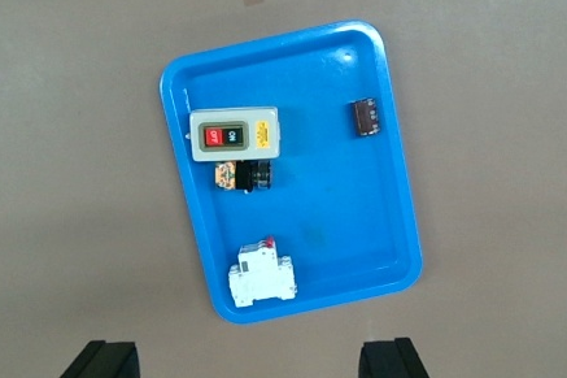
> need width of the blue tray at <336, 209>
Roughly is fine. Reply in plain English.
Something like 10 inches.
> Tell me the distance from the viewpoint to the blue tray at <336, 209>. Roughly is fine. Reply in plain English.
25 inches.
